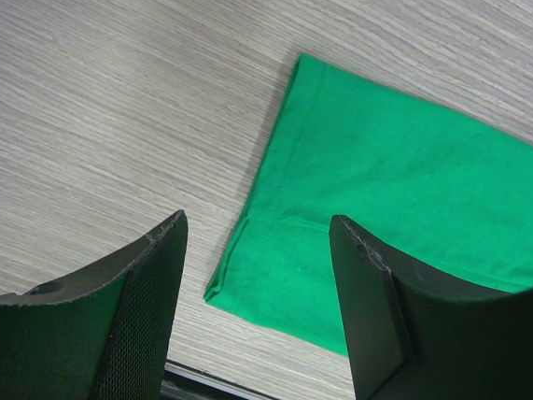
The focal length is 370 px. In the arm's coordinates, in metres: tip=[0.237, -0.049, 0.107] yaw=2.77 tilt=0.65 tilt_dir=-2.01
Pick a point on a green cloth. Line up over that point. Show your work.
Green cloth: pixel (446, 187)
Where the gripper would land: (254, 173)
Error right in the image ~ 0.132 m
Error up in the image ~ -0.010 m
Image right, in the arm's axes = (cos(yaw), sin(yaw)) = (cos(2.77), sin(2.77)) = (-0.932, 0.363)
Image up, in the arm's axes = (-sin(yaw), cos(yaw)) = (-0.363, -0.932)
Move = error right * image right + error up * image up = 0.132 * (-0.932, 0.363) + (-0.010) * (-0.363, -0.932) = (-0.119, 0.057) m
Goal = tip + move = (0.237, -0.049) + (-0.119, 0.057) = (0.118, 0.008) m
Distance to move = sqrt((-0.119)**2 + 0.057**2) = 0.132 m
Lined up already (within 0.02 m)? 0.132 >= 0.02, so no
